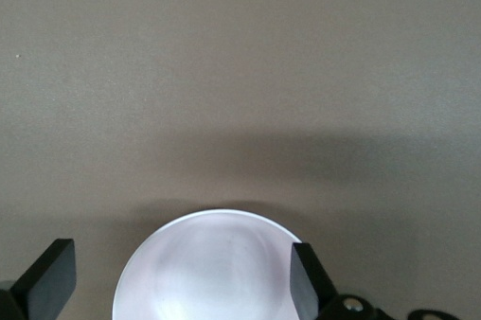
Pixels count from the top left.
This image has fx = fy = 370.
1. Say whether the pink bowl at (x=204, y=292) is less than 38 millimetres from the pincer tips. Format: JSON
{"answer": false}
